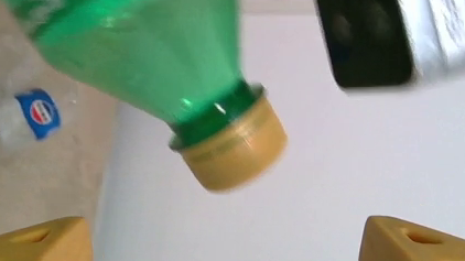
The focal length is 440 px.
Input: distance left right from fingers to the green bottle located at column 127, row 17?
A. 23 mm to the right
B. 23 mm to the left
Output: B
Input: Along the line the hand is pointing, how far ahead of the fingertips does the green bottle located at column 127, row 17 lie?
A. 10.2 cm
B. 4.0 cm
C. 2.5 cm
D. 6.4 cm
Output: C
